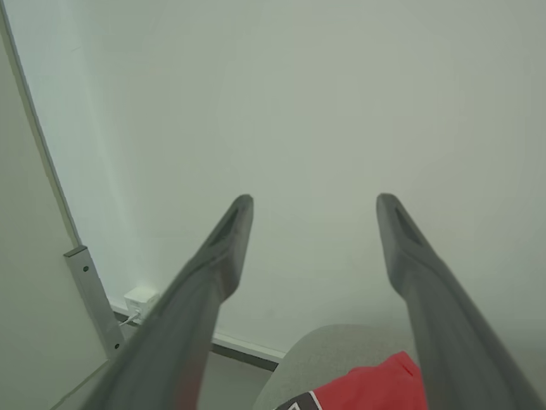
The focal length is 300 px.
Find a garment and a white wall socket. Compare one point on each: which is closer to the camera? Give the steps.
Garment: pixel (383, 386), depth ~ 29.5 cm
White wall socket: pixel (141, 298), depth ~ 77.1 cm
Comparison: 29.5 < 77.1
Closer: garment
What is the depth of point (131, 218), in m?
0.726
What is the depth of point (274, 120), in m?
0.518
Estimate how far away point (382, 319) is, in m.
0.546
